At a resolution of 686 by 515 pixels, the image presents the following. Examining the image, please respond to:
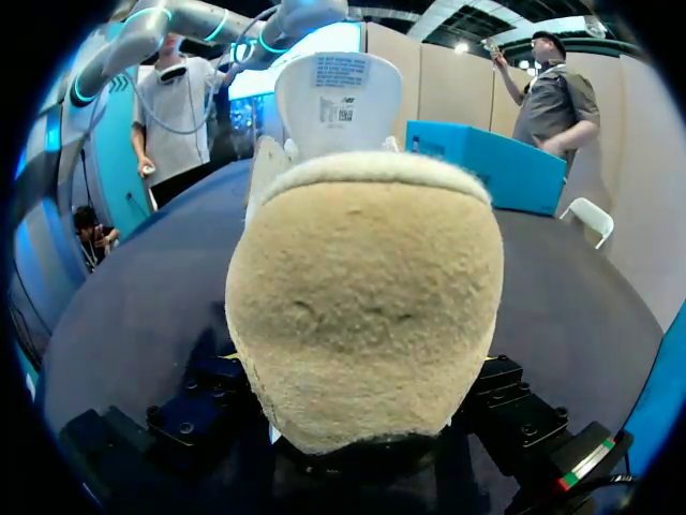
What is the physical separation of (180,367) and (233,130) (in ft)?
7.353

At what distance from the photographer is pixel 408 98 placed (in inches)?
65.27

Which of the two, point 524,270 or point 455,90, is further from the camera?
point 455,90

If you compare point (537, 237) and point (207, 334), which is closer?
point (207, 334)

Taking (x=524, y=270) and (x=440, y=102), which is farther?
(x=440, y=102)

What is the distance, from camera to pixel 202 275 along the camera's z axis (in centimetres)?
19.0

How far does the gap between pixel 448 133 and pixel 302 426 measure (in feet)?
1.501

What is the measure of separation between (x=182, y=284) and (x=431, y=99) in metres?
2.372

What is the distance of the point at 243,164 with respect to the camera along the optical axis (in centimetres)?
68.7

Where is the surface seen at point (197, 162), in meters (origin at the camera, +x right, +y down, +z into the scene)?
(-0.800, -0.506, 0.834)

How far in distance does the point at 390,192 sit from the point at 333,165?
0.015 meters

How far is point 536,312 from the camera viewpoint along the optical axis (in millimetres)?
156

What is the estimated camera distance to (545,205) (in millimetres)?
367

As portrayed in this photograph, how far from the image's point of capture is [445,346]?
50mm

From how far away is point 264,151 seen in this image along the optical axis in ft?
0.300

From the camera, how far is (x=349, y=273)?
0.046 meters

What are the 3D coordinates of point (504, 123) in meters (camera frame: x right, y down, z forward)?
(1.550, -1.483, 1.673)

